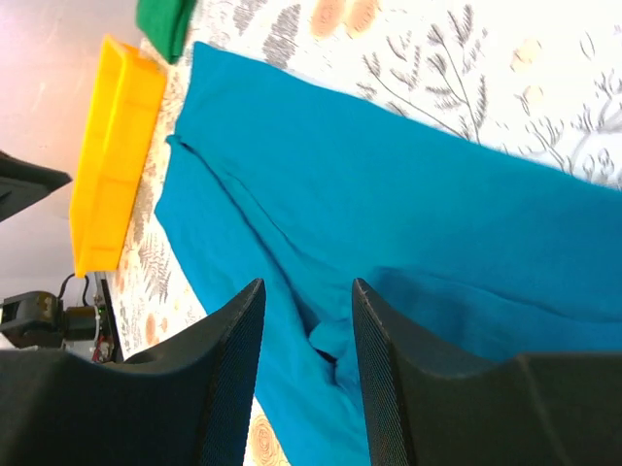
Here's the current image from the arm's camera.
From the lens, the spot at (416, 14) is about 21 cm away.
Seen from the camera, the spot at (357, 366) lies at a depth of 20 cm.
The range from the camera to the spot at (216, 81) is 40 cm.
Between the spot at (166, 286) and the spot at (569, 234), the object deeper in the scene is the spot at (166, 286).
